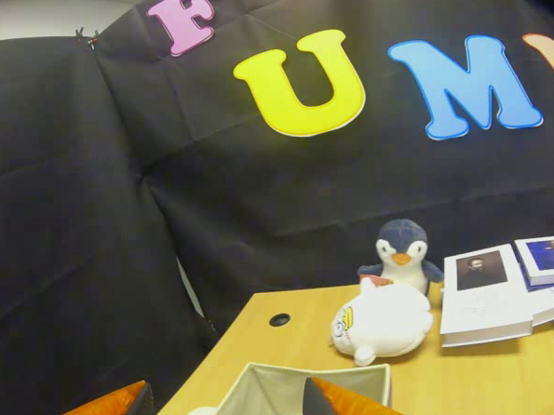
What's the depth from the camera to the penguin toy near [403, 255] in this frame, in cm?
About 53.0 centimeters.
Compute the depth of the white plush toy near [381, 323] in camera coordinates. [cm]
About 44.3 centimeters.
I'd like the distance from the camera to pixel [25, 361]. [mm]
About 454 millimeters.
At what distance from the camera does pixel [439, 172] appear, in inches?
About 27.3 inches.
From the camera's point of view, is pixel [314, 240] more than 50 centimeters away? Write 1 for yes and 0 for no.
1
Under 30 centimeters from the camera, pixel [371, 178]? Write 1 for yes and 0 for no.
0
